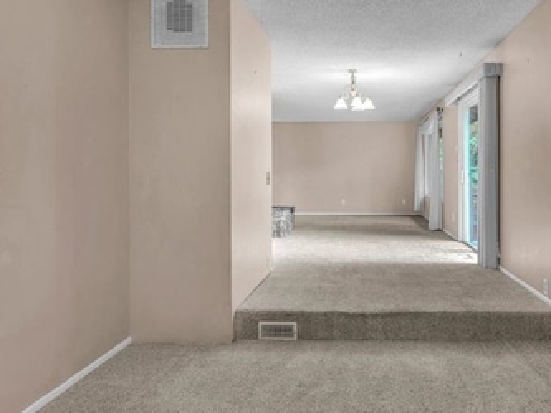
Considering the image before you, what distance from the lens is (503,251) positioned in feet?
15.3

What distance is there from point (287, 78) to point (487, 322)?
14.8 ft

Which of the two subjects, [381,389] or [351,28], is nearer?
[381,389]

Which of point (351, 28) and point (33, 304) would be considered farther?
point (351, 28)

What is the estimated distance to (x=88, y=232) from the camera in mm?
3092

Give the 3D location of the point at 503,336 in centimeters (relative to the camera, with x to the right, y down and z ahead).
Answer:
(165, 94, 323)

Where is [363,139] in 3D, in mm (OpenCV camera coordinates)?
(2226, -1668, 11572)

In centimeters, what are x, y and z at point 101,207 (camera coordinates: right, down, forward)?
(-107, 0, 324)

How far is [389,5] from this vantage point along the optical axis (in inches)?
144

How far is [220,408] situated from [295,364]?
67 cm

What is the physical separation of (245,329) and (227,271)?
45 cm

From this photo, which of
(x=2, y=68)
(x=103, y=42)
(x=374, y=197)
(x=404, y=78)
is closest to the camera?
(x=2, y=68)

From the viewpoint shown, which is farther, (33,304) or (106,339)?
(106,339)

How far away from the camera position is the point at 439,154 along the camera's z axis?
8.63 metres

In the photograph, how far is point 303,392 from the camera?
2637 mm

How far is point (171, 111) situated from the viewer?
3.49m

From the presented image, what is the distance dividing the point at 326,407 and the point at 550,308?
6.38 ft

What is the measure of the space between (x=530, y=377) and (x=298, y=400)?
135 centimetres

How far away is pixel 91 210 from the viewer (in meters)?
3.12

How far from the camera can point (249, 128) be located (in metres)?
4.02

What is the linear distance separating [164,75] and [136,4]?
0.54 m

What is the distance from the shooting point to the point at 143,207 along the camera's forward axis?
356cm

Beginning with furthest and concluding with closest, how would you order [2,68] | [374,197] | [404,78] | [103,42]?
[374,197] → [404,78] → [103,42] → [2,68]
